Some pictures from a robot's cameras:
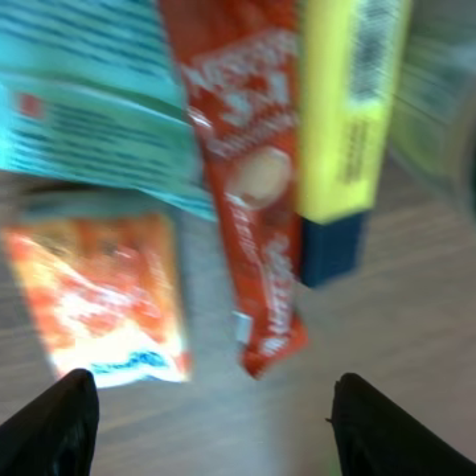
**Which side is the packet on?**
Left.

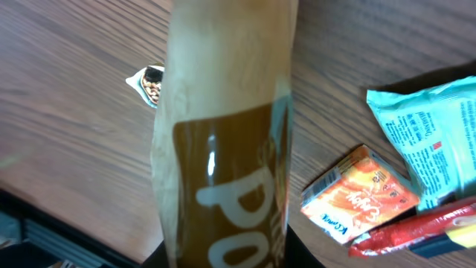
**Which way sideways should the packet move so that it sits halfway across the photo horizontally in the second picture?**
Left.

